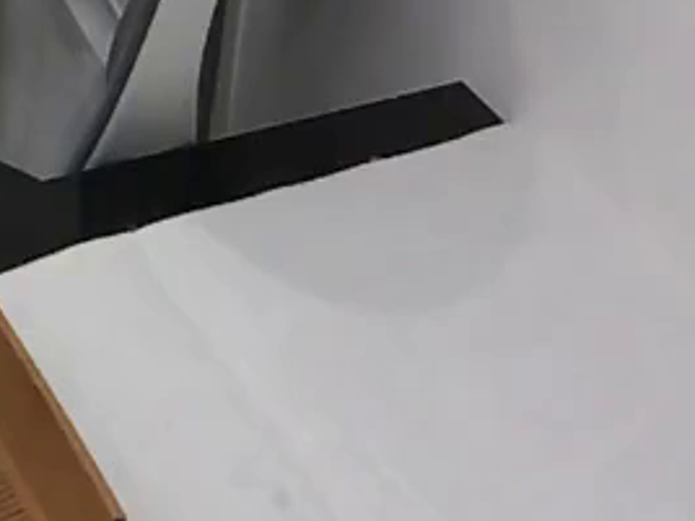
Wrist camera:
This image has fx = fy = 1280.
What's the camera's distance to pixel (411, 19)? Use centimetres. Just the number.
90.7

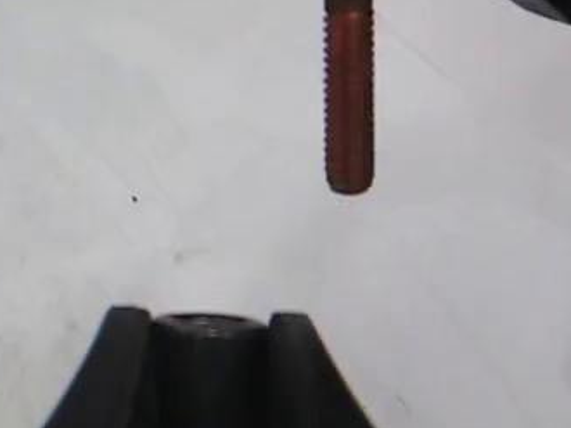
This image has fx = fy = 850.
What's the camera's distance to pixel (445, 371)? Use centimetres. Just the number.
42.6

